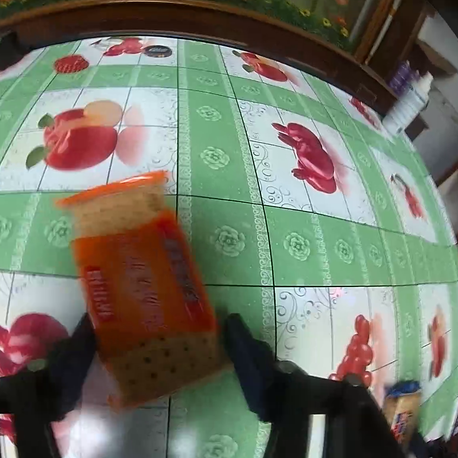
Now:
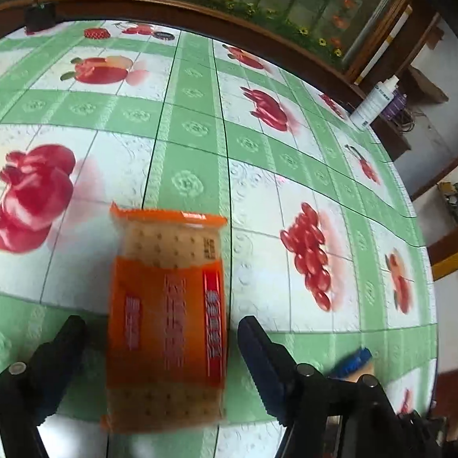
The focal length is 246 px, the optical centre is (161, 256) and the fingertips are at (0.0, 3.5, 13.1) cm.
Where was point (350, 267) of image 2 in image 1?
[394, 369]
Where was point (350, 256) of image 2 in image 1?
[395, 356]
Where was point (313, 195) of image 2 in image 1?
[368, 296]
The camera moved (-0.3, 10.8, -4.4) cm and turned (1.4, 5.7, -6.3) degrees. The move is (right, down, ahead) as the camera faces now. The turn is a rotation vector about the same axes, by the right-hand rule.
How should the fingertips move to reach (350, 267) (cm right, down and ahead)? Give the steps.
Match in image 1: (394, 369)
Lens distortion: too large to triangulate
Estimated depth ≈ 17.5 cm
Right of the camera ≈ 17.3 cm
Down from the camera ≈ 1.0 cm
Offset = (right, down, depth) - fingertips = (17.3, 1.0, 17.5) - (0.0, 3.5, 13.1) = (17.3, -2.5, 4.4) cm
If I closed now, would that point be between the fingertips? no
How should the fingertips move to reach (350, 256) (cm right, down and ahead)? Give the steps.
Match in image 1: (395, 356)
Lens distortion: too large to triangulate
Estimated depth ≈ 18.0 cm
Right of the camera ≈ 17.7 cm
Down from the camera ≈ 0.0 cm
Offset = (right, down, depth) - fingertips = (17.7, 0.0, 18.0) - (0.0, 3.5, 13.1) = (17.7, -3.5, 4.9) cm
If I closed now, would that point be between the fingertips? no
